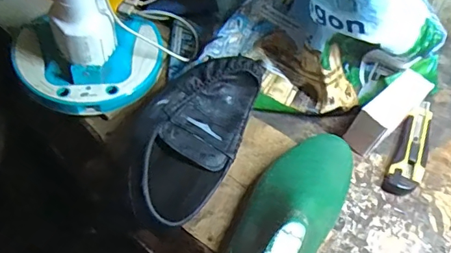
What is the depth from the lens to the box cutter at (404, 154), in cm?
58.1
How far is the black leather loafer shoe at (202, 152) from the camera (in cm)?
52.6
